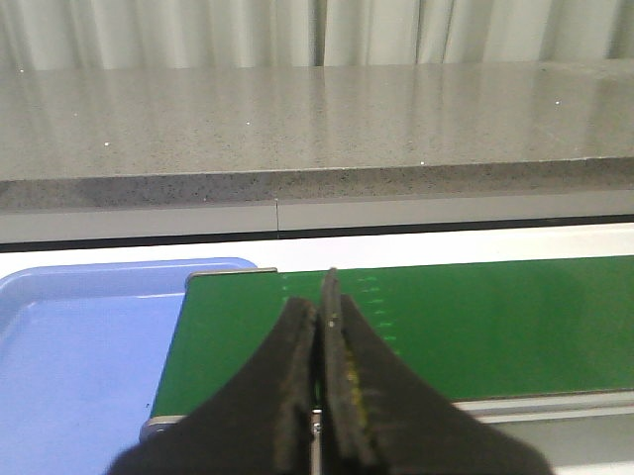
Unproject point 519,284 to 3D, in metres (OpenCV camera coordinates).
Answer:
(0.170, 0.056, 0.413)

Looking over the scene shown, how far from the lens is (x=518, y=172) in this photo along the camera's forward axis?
1.985 feet

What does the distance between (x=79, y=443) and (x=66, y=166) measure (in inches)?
13.41

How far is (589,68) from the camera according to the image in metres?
1.119

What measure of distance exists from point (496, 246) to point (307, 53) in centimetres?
67.1

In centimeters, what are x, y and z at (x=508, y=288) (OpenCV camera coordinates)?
(15.9, 5.9, 40.9)

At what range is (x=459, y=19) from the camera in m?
1.092

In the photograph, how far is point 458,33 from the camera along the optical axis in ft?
3.627

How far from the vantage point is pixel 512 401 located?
310mm

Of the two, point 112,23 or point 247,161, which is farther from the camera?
point 112,23

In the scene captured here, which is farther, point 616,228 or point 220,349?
point 616,228

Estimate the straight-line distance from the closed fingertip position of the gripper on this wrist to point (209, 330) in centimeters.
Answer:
26.7

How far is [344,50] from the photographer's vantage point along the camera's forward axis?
1092 mm

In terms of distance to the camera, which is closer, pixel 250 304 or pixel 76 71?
pixel 250 304

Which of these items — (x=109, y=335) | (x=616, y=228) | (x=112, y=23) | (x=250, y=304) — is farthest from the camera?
(x=112, y=23)

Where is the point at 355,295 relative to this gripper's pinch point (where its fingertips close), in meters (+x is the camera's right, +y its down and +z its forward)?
(0.031, 0.031, 0.285)

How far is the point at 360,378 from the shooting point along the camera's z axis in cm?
7.5

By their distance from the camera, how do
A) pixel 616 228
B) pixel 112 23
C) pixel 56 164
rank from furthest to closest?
1. pixel 112 23
2. pixel 616 228
3. pixel 56 164

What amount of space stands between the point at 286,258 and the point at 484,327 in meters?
0.271

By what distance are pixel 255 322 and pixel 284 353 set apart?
297mm

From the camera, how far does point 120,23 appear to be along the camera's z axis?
40.87 inches

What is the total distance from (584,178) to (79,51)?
1005mm

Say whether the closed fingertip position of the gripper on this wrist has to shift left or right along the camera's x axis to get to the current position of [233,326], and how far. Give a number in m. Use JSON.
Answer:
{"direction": "left", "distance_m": 0.063}

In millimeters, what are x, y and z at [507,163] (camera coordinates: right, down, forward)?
(232, -66, 598)

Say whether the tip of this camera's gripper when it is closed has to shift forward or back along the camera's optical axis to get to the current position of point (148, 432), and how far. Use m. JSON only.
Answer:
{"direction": "forward", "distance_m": 0.178}

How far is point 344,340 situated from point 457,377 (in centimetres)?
26.4

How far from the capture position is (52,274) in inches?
19.42
